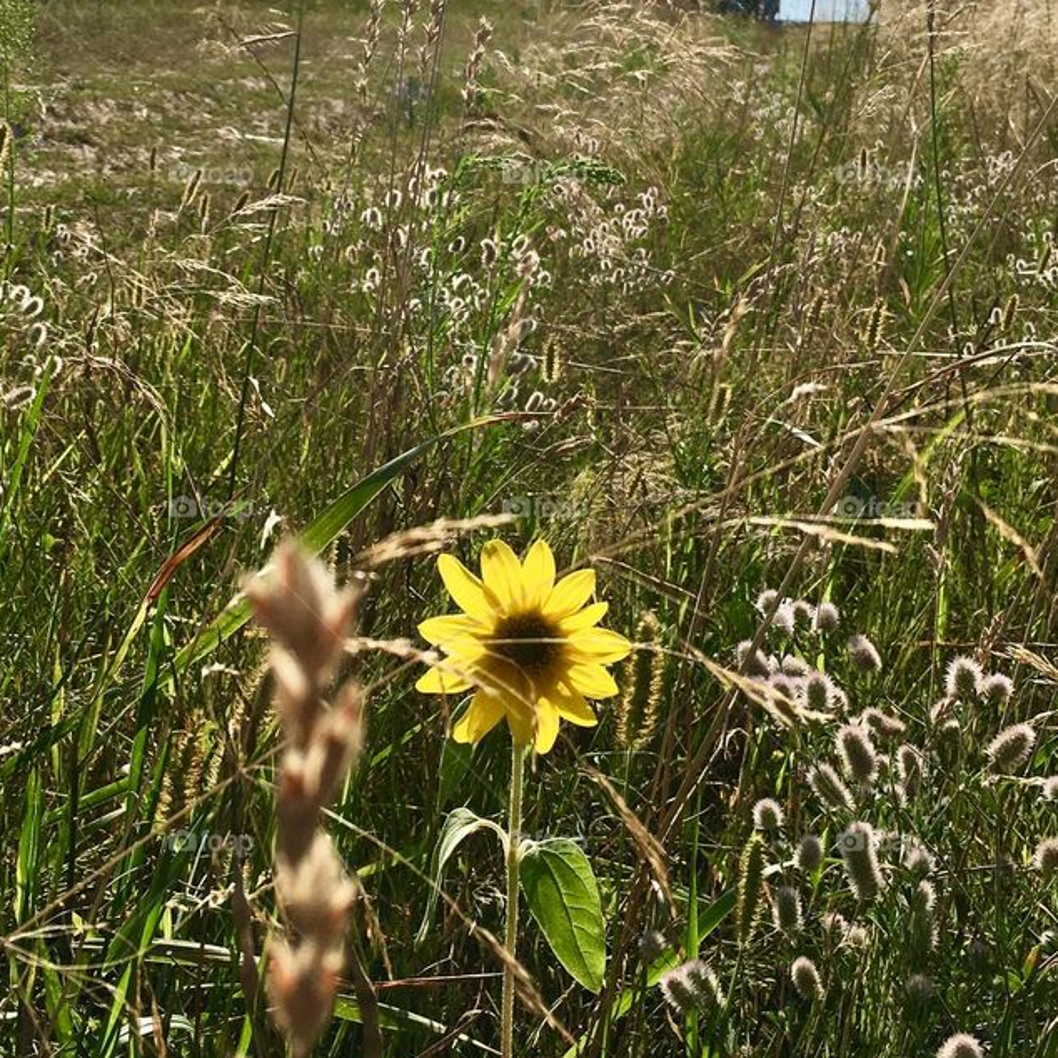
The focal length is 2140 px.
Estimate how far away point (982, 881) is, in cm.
110.5
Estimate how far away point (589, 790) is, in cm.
119.5
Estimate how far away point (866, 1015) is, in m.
1.001
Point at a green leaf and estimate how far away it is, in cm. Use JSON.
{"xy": [379, 484], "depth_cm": 88.0}
